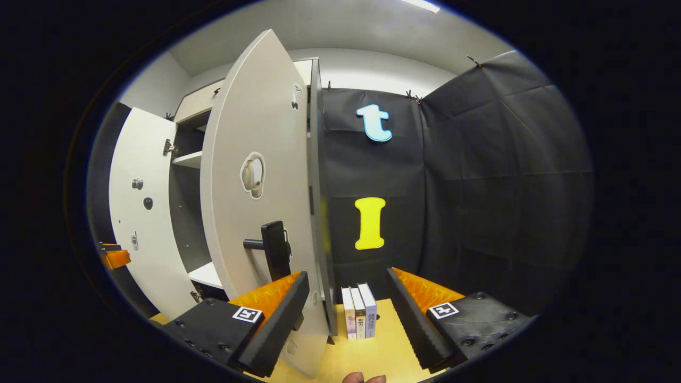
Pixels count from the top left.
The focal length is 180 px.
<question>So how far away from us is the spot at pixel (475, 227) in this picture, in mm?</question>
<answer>Depth: 606 millimetres.</answer>
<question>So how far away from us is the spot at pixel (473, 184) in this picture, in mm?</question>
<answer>Depth: 627 millimetres.</answer>
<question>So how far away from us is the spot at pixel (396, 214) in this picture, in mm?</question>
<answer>Depth: 951 millimetres.</answer>
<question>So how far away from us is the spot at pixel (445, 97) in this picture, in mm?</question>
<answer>Depth: 699 millimetres.</answer>
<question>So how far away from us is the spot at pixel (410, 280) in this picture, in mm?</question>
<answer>Depth: 112 millimetres.</answer>
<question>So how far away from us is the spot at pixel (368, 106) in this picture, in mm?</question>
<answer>Depth: 921 millimetres.</answer>
